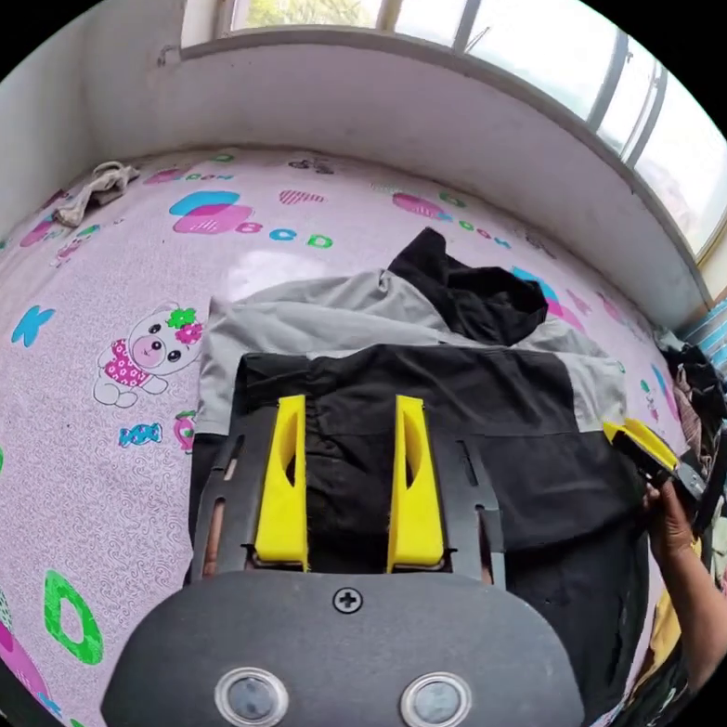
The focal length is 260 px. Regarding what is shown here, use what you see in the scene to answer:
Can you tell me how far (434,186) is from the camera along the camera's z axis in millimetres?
722

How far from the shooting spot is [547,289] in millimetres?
501

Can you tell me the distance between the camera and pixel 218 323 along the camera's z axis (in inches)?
7.78

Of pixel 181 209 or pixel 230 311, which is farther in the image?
pixel 181 209

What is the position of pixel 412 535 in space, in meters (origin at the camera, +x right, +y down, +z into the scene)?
(0.015, 0.047, 0.062)

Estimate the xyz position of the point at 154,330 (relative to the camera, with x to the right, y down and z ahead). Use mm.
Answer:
(-221, -44, 225)

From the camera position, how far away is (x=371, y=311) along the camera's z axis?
258mm

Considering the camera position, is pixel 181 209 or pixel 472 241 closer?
pixel 181 209

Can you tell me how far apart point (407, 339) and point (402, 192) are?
56.9cm

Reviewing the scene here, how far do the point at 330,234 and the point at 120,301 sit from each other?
12.54 inches

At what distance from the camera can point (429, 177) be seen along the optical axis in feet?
2.437

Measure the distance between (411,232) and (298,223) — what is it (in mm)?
206

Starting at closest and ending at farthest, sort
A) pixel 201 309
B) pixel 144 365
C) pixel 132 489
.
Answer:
pixel 132 489 < pixel 144 365 < pixel 201 309

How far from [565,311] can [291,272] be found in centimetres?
55.2

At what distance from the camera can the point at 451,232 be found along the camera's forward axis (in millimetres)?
514

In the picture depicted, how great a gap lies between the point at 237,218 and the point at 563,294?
2.309ft

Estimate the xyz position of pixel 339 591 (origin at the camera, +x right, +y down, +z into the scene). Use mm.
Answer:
(-4, 48, 42)

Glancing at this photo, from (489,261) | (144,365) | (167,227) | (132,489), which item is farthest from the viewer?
(489,261)

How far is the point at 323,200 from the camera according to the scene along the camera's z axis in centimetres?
47.6

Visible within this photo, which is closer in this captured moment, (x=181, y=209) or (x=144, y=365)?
(x=144, y=365)

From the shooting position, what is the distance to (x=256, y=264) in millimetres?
316

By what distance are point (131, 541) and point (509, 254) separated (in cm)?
77.2

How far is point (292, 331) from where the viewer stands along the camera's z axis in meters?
0.202
